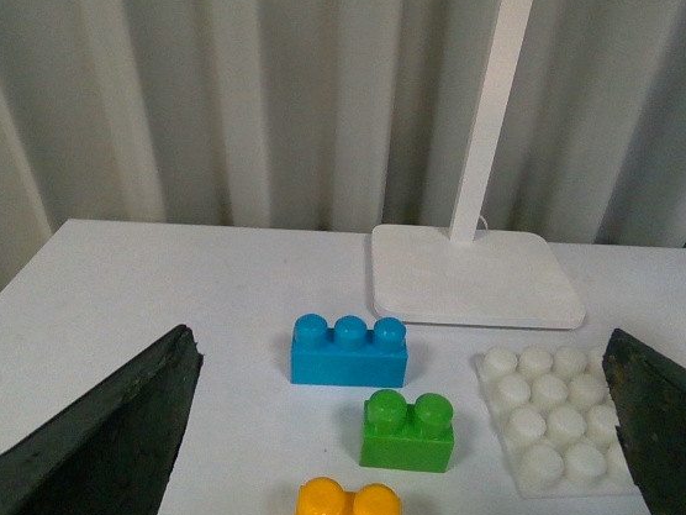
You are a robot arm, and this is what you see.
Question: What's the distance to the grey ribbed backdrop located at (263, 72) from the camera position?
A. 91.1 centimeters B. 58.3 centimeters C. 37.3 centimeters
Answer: B

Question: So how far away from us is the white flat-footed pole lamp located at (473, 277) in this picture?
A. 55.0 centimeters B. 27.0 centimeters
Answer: A

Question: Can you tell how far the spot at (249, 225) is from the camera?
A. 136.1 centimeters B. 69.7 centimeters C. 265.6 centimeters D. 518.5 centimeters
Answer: B

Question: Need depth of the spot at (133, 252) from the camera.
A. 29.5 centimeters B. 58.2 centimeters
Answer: B

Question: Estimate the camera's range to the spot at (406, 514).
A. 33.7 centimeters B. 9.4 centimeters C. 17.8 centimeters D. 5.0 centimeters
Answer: A

